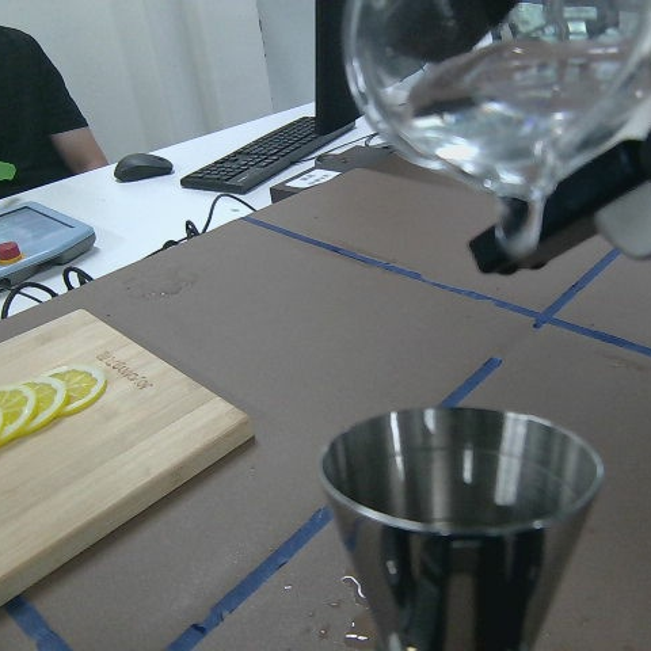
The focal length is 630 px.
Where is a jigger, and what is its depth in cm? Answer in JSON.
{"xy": [494, 548], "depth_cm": 18.1}
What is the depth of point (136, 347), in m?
0.49
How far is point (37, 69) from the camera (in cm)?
130.9
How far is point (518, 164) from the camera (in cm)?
11.0
